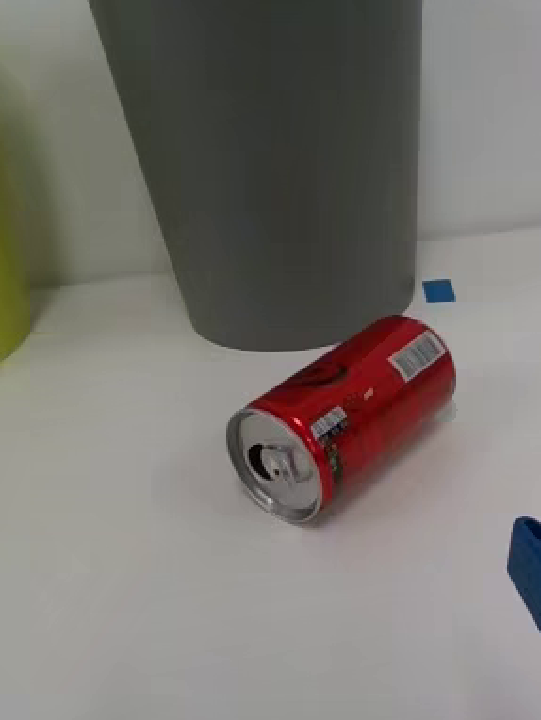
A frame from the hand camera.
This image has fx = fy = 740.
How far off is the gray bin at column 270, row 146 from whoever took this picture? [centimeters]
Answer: About 38.2 cm.
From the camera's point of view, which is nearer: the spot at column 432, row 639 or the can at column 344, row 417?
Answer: The spot at column 432, row 639.
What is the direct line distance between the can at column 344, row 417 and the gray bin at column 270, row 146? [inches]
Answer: About 6.3 in.
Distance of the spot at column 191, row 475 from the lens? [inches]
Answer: About 13.8 in.
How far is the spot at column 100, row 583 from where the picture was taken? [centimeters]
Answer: About 29.5 cm.
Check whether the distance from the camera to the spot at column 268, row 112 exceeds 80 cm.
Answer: No.
